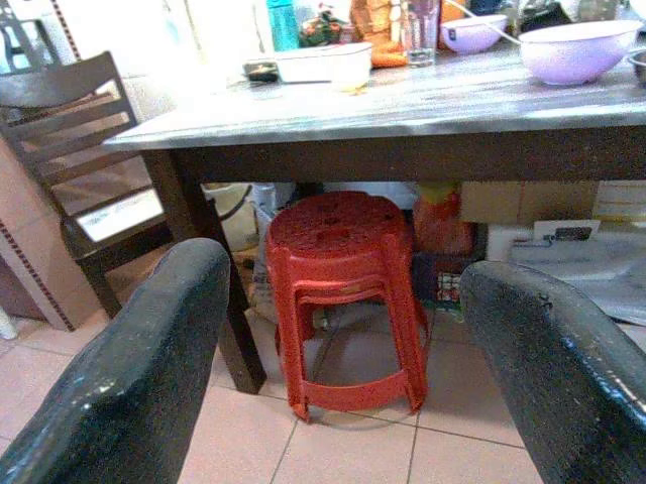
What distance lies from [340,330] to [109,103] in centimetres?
102.3

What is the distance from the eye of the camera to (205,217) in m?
0.84

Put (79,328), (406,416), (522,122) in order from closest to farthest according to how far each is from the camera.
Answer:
(522,122) → (406,416) → (79,328)

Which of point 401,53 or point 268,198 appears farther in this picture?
point 268,198

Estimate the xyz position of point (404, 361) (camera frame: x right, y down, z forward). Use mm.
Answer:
(169, 270, 901)

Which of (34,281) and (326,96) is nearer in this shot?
(326,96)

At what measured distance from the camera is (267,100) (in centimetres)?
81.3

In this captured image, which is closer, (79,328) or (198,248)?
(198,248)

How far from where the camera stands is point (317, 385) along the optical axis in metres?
0.93

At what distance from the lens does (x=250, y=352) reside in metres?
1.06

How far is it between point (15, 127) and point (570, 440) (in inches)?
58.59

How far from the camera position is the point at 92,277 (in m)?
1.02

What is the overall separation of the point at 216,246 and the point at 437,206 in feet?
3.69

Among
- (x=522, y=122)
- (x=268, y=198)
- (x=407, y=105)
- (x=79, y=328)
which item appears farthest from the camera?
(x=79, y=328)

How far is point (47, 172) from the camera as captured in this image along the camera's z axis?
4.104 feet

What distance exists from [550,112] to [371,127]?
212mm

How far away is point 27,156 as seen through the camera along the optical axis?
3.942ft

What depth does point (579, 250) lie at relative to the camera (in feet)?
3.17

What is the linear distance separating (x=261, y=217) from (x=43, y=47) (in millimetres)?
937

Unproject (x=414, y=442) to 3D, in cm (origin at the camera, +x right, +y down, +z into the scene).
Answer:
(19.9, 46.5, 93.2)

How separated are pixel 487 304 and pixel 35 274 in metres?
1.59

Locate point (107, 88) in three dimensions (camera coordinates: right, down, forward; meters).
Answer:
(-0.714, -0.489, 1.332)

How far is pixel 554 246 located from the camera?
39.27 inches
